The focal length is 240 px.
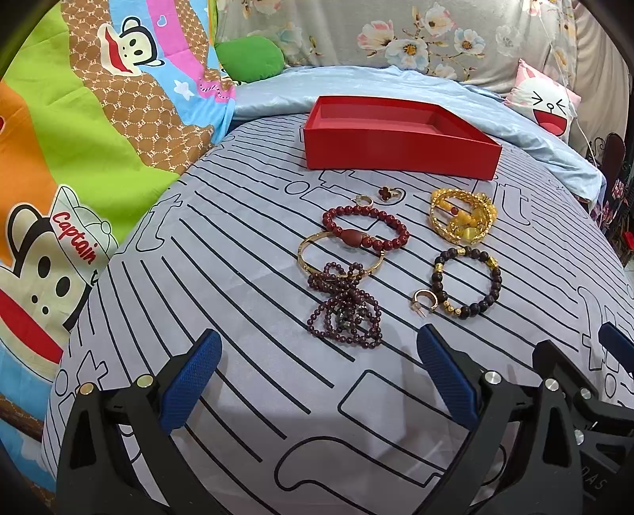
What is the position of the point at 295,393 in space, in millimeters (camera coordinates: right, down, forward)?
(-11, 70, 112)

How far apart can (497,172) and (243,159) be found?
1.195ft

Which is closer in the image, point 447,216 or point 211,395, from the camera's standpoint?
point 211,395

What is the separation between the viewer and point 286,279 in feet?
0.54

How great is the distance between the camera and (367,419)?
0.328 ft

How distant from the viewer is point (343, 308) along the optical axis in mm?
142

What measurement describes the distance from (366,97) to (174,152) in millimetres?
359

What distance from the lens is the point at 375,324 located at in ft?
0.43

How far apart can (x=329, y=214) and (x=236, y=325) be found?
0.11 metres

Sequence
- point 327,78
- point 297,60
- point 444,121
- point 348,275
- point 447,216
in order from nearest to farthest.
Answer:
point 348,275
point 447,216
point 444,121
point 327,78
point 297,60

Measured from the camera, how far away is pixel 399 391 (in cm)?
10.8

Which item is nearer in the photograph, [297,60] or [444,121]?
[444,121]

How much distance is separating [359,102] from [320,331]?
1.417 ft

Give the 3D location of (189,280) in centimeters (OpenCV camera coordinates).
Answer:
(-9.6, 1.7, 16.6)

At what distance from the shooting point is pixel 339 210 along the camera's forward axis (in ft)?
0.68

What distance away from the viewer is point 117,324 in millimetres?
136

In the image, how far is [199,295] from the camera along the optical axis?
157mm

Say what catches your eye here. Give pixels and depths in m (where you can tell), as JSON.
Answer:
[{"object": "cartoon monkey blanket", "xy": [79, 158]}, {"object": "purple bead necklace", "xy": [349, 305]}, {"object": "red clover ring", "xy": [385, 193]}, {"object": "green cushion", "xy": [249, 59], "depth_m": 0.752}, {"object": "gold hoop earring", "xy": [433, 298]}, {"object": "gold bangle", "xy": [304, 245]}]
